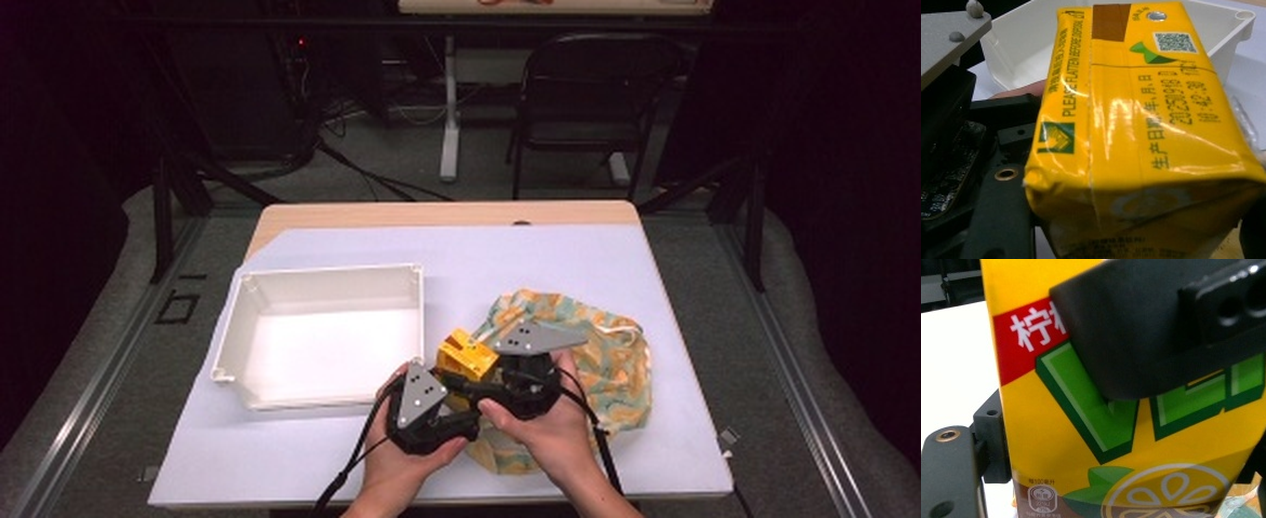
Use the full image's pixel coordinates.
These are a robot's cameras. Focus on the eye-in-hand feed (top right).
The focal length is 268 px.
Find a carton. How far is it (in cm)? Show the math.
Pixel: (1138, 117)
Opposite edges: (1035, 129), (1239, 129)
Size in pixels = 1239 - 1035 = 204 px
True size: about 4.8 cm
Depth = focal length * true size / size in pixels = 268 * 4.8 / 204 = 6.3 cm
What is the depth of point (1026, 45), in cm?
42.0
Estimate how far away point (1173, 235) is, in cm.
6.8
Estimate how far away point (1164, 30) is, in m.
0.085
